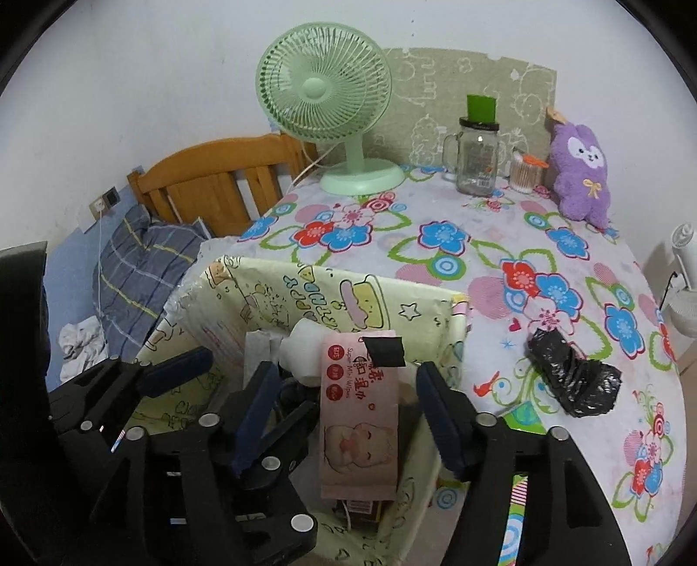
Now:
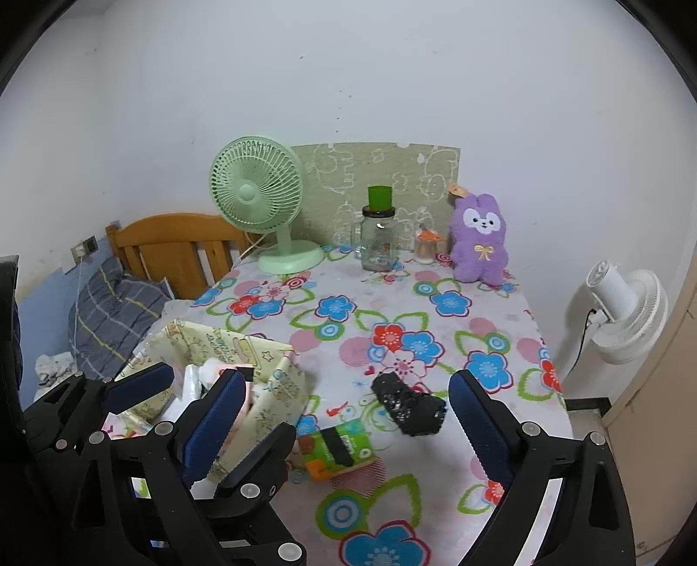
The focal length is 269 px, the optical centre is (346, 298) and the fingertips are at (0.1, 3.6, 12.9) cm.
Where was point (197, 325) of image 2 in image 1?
[264, 261]
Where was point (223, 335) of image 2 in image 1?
[319, 277]
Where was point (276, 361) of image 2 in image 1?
[428, 320]
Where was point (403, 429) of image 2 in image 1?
[567, 409]
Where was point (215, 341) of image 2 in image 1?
[301, 288]
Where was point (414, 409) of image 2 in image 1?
[592, 382]
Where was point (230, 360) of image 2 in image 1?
[327, 319]
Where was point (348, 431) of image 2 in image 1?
[521, 422]
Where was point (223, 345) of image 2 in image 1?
[315, 295]
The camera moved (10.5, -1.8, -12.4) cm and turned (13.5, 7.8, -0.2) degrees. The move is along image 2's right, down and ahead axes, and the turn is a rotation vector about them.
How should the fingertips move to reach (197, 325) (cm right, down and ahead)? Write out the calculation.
Match in image 1: (264, 261)
Lens distortion: too large to triangulate
Depth by eye ≈ 30.8 cm
Right of the camera ≈ -19.1 cm
Down from the camera ≈ 3.4 cm
From the fingertips = (right, down, depth) - fingertips = (-19.1, 3.4, 30.8) - (0.1, 3.6, 12.9) = (-19.2, -0.2, 17.9) cm
Is that point where the fingertips would close? no
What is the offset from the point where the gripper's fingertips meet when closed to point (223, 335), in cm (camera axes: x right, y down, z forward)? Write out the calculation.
Match in image 1: (319, 277)
Lens distortion: too large to triangulate
Depth by eye ≈ 29.7 cm
Right of the camera ≈ -14.7 cm
Down from the camera ≈ 4.5 cm
From the fingertips = (right, down, depth) - fingertips = (-14.7, 4.5, 29.7) - (0.1, 3.6, 12.9) = (-14.8, 0.9, 16.8) cm
Is that point where the fingertips would close? no
